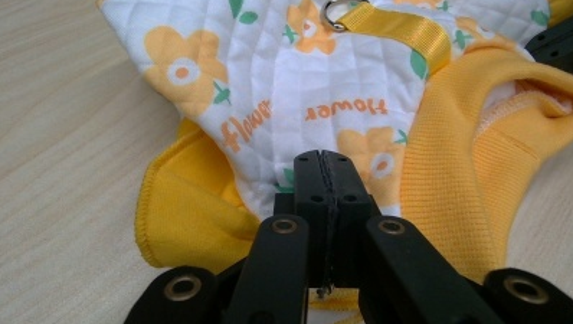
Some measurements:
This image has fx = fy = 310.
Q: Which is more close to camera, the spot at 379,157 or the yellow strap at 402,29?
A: The spot at 379,157
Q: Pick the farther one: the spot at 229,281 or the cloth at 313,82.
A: The cloth at 313,82
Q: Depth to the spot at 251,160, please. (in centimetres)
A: 9.7 cm
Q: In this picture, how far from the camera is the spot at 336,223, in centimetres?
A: 7.7 cm
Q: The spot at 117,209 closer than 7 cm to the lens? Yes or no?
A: No
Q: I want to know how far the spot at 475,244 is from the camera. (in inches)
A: 3.2 in
